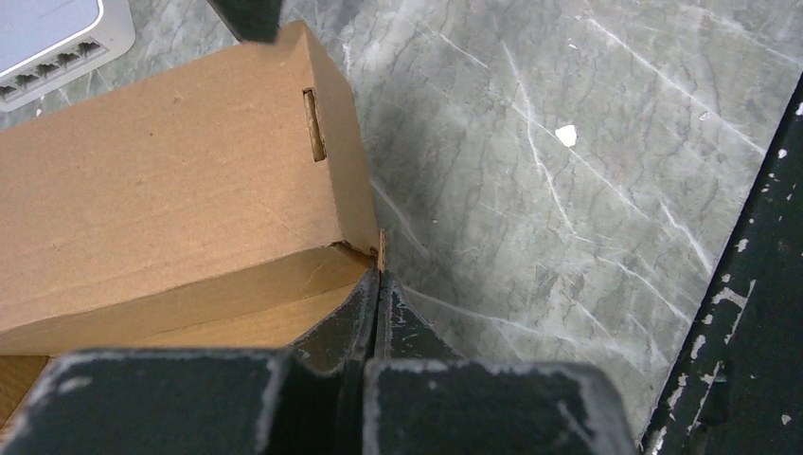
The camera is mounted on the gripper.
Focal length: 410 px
Q1. Where does the box at column 190, row 236 sit laterally compared with the fingertips?
[A] right: 7 cm
[B] left: 7 cm
A1. B

Q2. Project the fingertip-to-box at column 190, row 236 vector onto the approach axis: how long is it? Give it in cm. A rough figure will do.
A2. 1 cm.

